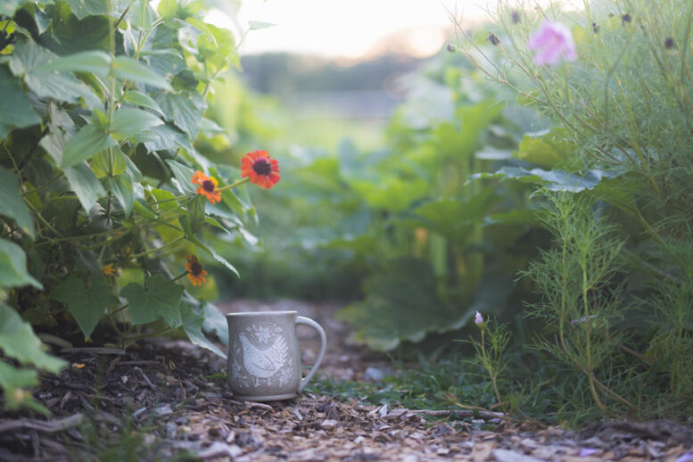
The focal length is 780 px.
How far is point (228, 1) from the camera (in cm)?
115.3
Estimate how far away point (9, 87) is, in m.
0.73
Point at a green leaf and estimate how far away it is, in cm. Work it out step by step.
Position in the image: (548, 177)
Edge pixels: (471, 176), (609, 176)
Size in the image = 609 - 471 = 138 px
Actual size ≈ 17.6 cm
Distance from the camera = focal length * actual size / size in the image = 780 * 17.6 / 138 = 99.5 cm
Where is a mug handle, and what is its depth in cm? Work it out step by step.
Position in the image: (321, 349)
Edge pixels: (300, 391), (314, 320)
Size in the image = sqrt((314 - 300)^2 + (391 - 320)^2) = 72 px
Actual size ≈ 9.0 cm
Distance from the camera = focal length * actual size / size in the image = 780 * 9.0 / 72 = 97.5 cm
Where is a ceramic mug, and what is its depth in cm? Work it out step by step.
Position in the image: (268, 354)
Edge pixels: (259, 400), (276, 310)
Size in the image = sqrt((276 - 259)^2 + (400 - 310)^2) = 92 px
Actual size ≈ 10.8 cm
Distance from the camera = focal length * actual size / size in the image = 780 * 10.8 / 92 = 91.6 cm
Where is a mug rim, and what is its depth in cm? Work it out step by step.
Position in the image: (259, 313)
Edge pixels: (224, 315), (296, 311)
Size in the image = sqrt((296 - 224)^2 + (315 - 311)^2) = 72 px
Actual size ≈ 8.5 cm
Distance from the camera = focal length * actual size / size in the image = 780 * 8.5 / 72 = 92.1 cm
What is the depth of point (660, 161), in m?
0.89
